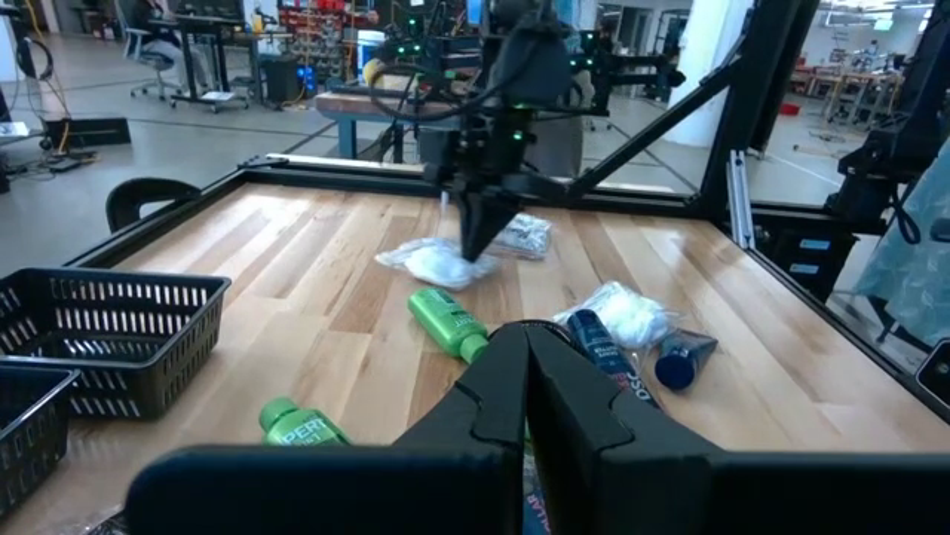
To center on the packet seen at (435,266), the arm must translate left.
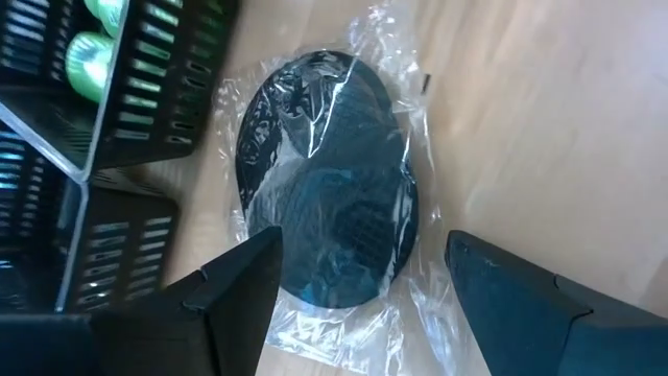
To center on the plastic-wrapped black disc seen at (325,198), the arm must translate left.
